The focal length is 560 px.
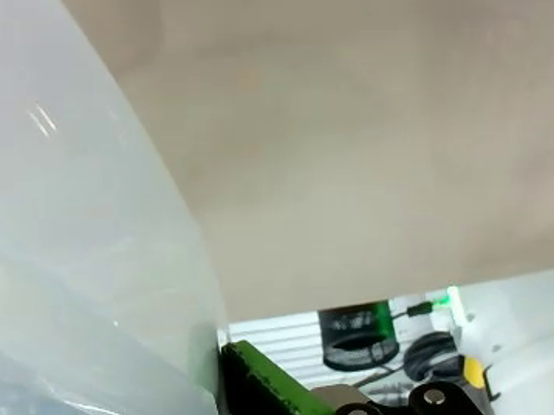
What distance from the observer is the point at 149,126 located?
25.6cm

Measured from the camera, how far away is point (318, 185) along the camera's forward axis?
0.297 m

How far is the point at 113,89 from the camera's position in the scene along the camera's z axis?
231 millimetres

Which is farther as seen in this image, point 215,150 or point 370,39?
point 215,150

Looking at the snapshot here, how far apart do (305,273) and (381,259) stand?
4.9cm

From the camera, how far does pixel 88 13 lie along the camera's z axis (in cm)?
20.4

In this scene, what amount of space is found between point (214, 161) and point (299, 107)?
0.169ft

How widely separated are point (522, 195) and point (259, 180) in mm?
162

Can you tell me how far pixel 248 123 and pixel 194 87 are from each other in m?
0.033

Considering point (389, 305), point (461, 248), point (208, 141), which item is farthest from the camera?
point (389, 305)

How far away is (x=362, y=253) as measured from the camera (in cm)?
34.6

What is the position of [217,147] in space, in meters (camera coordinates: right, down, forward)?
(-0.029, -0.029, 0.270)

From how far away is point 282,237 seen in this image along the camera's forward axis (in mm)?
326

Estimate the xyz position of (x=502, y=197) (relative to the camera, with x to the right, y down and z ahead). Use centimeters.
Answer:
(13.6, -0.7, 32.0)

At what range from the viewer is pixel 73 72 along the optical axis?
209 mm

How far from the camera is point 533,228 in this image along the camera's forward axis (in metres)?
0.346

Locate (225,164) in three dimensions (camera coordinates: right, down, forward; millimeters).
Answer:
(-26, -21, 279)

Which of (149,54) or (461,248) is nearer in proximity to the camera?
(149,54)

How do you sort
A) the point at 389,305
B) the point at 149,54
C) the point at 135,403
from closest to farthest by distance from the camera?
the point at 135,403
the point at 149,54
the point at 389,305

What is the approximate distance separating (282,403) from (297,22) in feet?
0.536

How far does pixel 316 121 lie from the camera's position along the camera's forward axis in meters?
0.265

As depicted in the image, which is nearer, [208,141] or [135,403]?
[135,403]

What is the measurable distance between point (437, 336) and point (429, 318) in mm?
66
